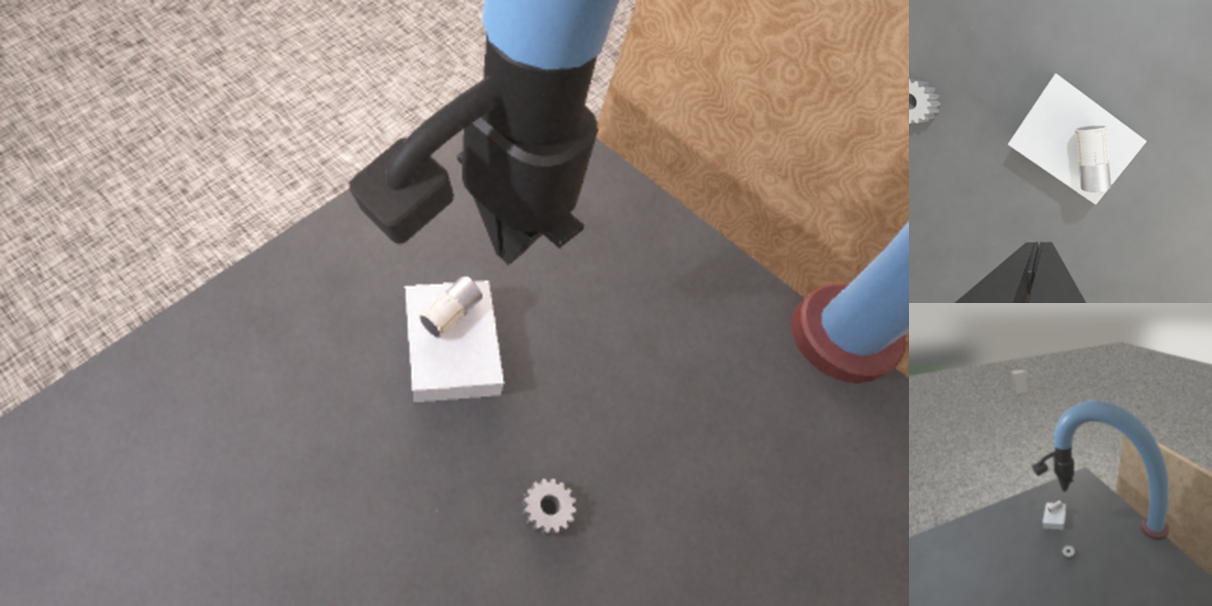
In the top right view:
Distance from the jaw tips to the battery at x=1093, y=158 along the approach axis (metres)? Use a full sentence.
The axial distance from the jaws to the battery at x=1093, y=158 is 0.077 m.

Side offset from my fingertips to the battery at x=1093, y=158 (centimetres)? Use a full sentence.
I need to move sideways to line up with the battery at x=1093, y=158, and the move is 3.1 cm to the right.

